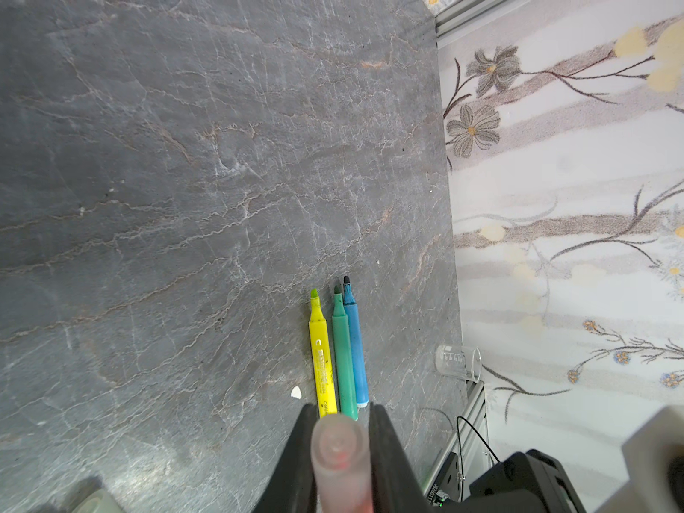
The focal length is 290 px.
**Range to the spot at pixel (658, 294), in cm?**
It's roughly 45.6 cm from the lens.

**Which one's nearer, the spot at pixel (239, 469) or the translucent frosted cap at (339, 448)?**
The translucent frosted cap at (339, 448) sits closer.

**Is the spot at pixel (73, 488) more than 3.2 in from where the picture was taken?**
Yes

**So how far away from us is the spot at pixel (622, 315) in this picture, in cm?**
It's 48.7 cm away.

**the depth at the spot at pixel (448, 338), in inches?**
That's 19.8 in.

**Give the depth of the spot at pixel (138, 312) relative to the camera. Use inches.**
Estimated at 6.1 in.

